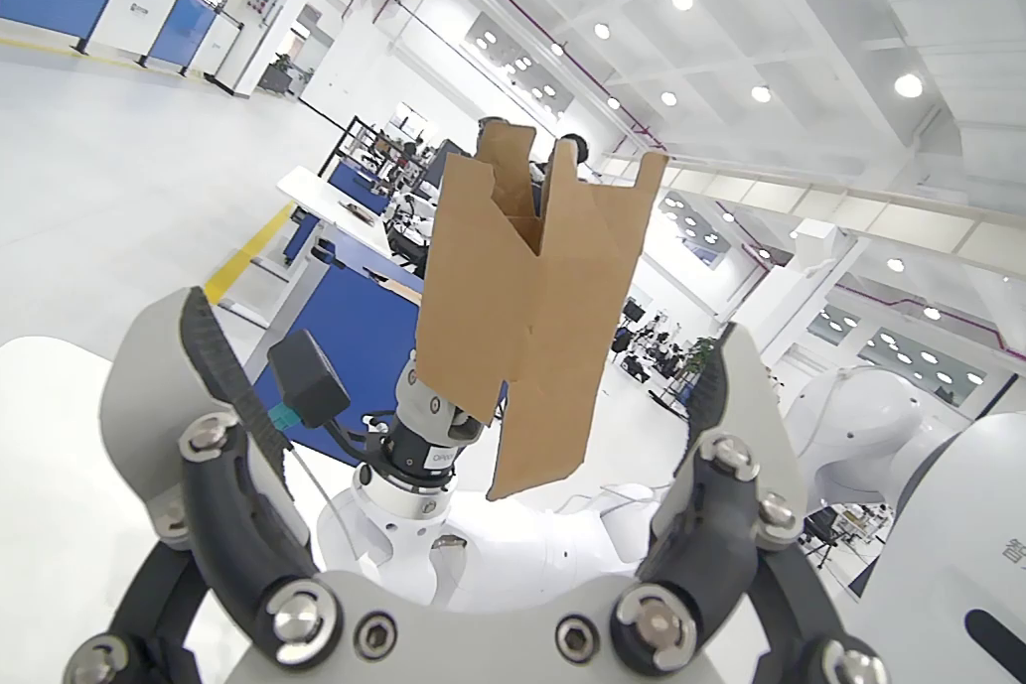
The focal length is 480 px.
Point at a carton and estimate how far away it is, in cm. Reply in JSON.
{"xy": [540, 287], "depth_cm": 24.8}
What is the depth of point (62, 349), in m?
0.55
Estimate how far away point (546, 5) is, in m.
6.25
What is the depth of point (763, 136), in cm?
541.2
